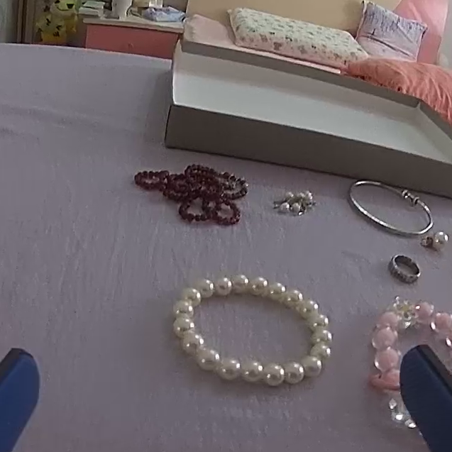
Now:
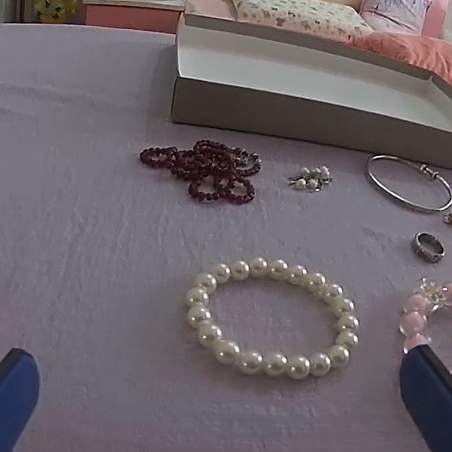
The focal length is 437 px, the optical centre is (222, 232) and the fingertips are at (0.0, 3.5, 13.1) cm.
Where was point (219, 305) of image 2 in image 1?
[203, 317]
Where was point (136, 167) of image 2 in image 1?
[131, 188]
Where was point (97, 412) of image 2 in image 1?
[89, 413]
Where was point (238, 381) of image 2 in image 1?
[218, 386]
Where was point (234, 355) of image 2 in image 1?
[214, 362]
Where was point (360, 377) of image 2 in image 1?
[332, 386]
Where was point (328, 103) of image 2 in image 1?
[315, 132]
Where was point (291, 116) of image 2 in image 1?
[279, 142]
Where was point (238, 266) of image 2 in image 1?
[221, 282]
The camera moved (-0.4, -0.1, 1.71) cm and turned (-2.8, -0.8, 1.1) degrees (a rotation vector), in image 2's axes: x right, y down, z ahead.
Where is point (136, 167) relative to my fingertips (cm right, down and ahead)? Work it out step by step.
Same point in image 1: (131, 188)
Lens distortion: small
With the camera's turn undone = (131, 188) rotated by (2.8, 0.8, -1.1) degrees = (136, 168)
Disparity in y = 168 - 167 = 1 px, too small to triangulate
Depth: about 25.0 cm
Right of the camera = (x - centre x) * depth / focal length = (136 - 222) * 25.0 / 437 = -4.9 cm
Down from the camera = (y - centre y) * depth / focal length = (167 - 232) * 25.0 / 437 = -3.7 cm
Offset = (right, down, depth) - fingertips = (-4.9, -3.7, 25.0) - (0.0, 3.5, 13.1) = (-4.9, -7.2, 11.9) cm
If I closed now, would that point be between the fingertips? no
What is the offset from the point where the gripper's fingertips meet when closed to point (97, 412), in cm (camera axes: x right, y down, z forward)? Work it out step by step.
Same point in image 1: (89, 413)
Lens distortion: too large to triangulate
Depth: about 13.6 cm
Right of the camera: about -4.3 cm
Down from the camera: about 6.2 cm
Offset = (right, down, depth) - fingertips = (-4.3, 6.2, 13.6) - (0.0, 3.5, 13.1) = (-4.3, 2.7, 0.5) cm
If I closed now, would that point be between the fingertips? no
